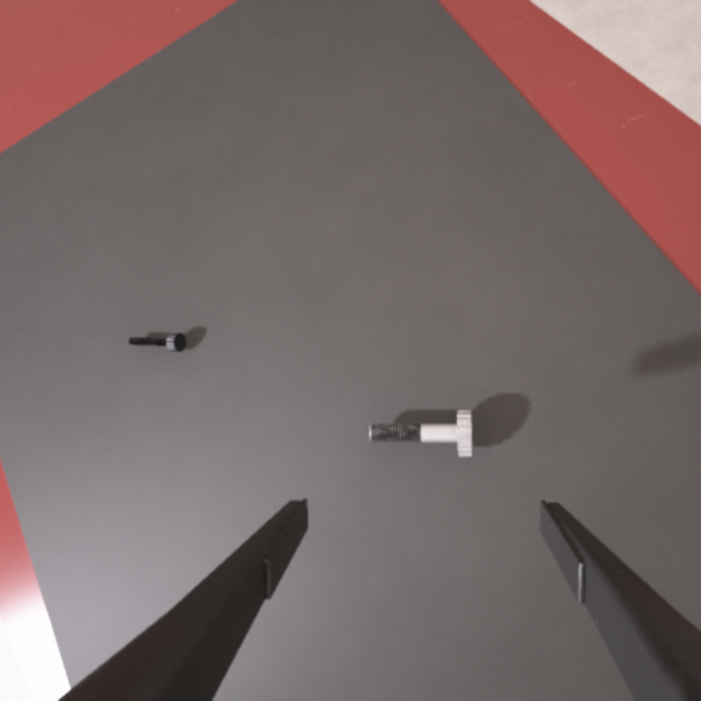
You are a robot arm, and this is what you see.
Question: Please find the distance between the bolt located at (x=171, y=342) and the gripper's fingertips. Report lengths in inches. Round it.
Answer: about 8 inches

Question: From the tips of the fingers, how far forward along the approach axis is the bolt located at (x=430, y=433)? Report lengths in inches. Round it.
Answer: about 3 inches

Question: Is the gap between the fingertips and the surface at (x=192, y=170) smaller than 20 inches? (yes/no)
Answer: yes

